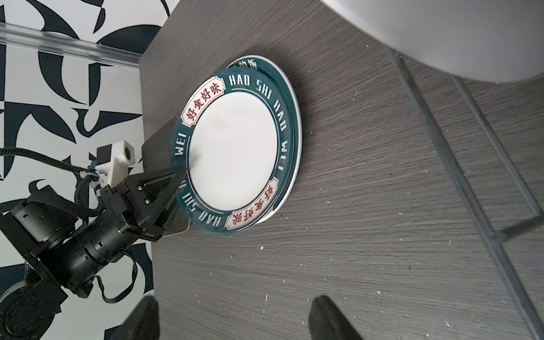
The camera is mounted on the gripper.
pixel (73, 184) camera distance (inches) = 24.4
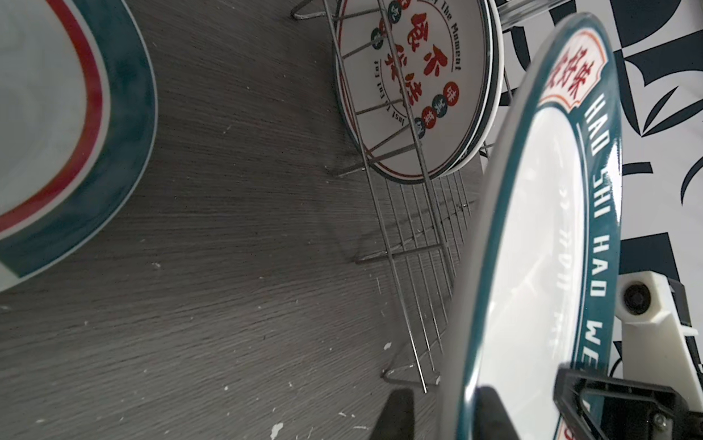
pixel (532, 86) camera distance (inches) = 3.3
